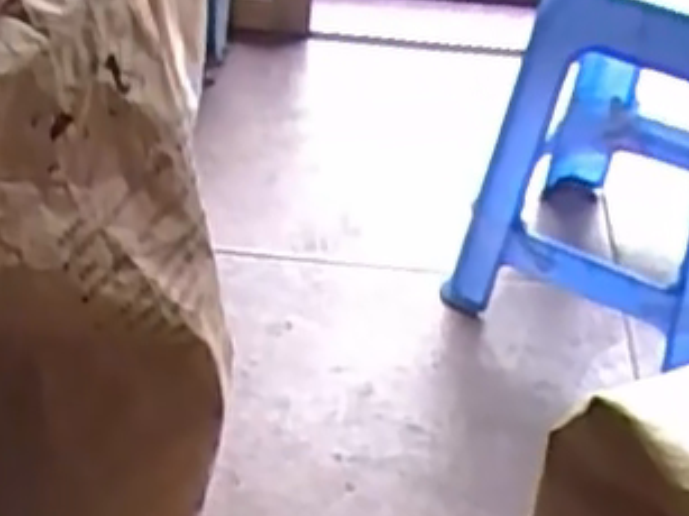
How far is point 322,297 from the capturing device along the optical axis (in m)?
1.632

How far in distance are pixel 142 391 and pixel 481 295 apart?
700mm

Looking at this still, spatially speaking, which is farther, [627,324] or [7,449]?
[627,324]

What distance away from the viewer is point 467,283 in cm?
168.9

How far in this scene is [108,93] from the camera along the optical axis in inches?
39.50

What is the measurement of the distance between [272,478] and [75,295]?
50.1 cm

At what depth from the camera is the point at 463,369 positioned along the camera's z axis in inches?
65.76

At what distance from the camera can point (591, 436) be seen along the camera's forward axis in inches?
44.17

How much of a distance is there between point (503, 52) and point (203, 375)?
115.4cm

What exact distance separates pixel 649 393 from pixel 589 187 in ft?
2.927

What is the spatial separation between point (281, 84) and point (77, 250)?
37.20 inches

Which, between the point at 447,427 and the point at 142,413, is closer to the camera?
the point at 142,413

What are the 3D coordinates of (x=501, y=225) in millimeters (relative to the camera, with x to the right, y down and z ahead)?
(184, -38, 1637)

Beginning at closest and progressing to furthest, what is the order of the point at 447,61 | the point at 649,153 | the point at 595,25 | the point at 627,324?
the point at 595,25 < the point at 627,324 < the point at 649,153 < the point at 447,61

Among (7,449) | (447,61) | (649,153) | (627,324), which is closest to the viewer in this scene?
(7,449)

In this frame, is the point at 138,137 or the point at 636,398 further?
the point at 636,398

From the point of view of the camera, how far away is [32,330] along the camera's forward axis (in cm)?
103.2

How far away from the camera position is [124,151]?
1.027m

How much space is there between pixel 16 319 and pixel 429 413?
2.161 ft

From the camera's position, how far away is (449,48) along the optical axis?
2.165 metres

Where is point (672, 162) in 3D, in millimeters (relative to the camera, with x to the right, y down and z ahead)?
(431, -125, 1863)

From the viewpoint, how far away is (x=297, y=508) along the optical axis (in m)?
1.419

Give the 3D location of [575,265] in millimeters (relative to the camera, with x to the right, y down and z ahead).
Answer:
(272, 10, 1653)
